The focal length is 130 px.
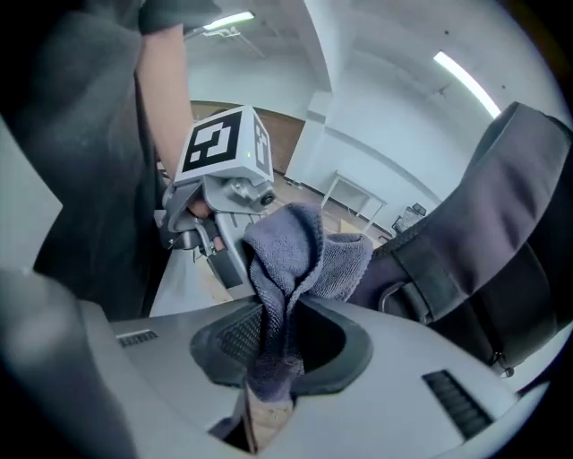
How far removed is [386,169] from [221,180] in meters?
3.372

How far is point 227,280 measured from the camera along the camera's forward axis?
100 millimetres

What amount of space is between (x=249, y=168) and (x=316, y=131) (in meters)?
3.184

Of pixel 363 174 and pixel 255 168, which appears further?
pixel 363 174

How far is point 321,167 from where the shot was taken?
288.8 centimetres

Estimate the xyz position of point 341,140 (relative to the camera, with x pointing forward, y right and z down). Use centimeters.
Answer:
(244.1, 121.4, -183.9)

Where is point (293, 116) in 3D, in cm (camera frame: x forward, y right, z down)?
(254.0, 20.9, -247.9)

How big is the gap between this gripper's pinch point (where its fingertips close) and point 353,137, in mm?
3237

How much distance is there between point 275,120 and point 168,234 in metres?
3.651

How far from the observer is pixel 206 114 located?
299.7cm

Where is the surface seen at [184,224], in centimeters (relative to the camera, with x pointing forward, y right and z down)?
(11.0, -9.2, -0.3)

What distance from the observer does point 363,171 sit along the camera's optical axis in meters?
2.578

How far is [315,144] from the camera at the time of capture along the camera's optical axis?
2623 mm

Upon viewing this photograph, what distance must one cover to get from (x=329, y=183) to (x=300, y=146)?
107.6cm

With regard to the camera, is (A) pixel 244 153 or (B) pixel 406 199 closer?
(A) pixel 244 153

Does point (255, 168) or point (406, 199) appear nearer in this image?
point (255, 168)

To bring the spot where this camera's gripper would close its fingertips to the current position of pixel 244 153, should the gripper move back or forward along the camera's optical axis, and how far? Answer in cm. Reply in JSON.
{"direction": "back", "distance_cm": 2.1}

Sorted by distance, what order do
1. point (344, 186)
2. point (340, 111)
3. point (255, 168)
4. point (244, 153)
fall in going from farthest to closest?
point (344, 186), point (340, 111), point (255, 168), point (244, 153)

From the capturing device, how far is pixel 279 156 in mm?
3156

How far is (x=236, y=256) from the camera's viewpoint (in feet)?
0.321

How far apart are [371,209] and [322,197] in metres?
1.197

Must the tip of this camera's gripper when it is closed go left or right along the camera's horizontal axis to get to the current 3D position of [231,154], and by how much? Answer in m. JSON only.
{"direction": "left", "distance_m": 0.030}

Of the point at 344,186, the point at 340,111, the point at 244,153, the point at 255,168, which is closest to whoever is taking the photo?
the point at 244,153

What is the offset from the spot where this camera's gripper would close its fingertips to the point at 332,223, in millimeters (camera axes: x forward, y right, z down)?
(2170, 853, -123)

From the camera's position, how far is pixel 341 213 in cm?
279.5

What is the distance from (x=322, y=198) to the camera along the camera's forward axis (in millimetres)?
3082

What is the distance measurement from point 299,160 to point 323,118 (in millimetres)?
1027
